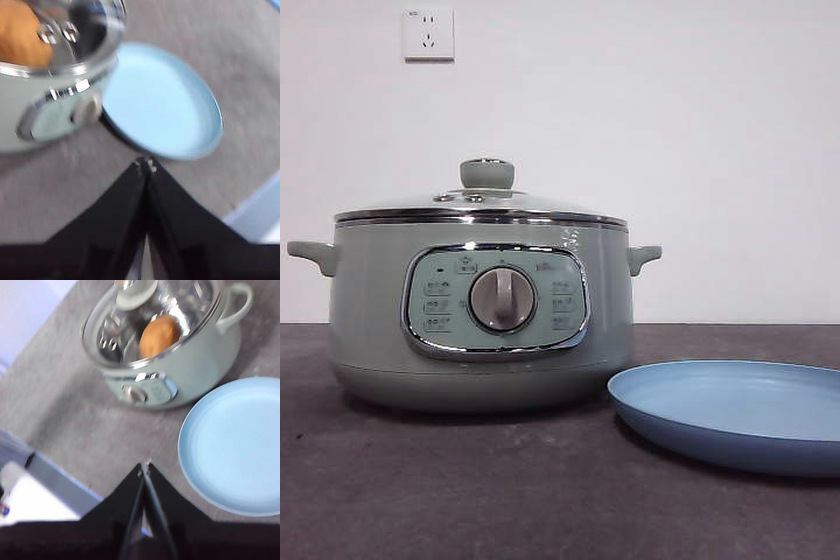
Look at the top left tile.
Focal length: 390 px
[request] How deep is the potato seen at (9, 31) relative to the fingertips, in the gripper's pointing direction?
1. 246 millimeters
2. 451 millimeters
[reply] 1
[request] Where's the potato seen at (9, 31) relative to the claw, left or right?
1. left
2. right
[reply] 1
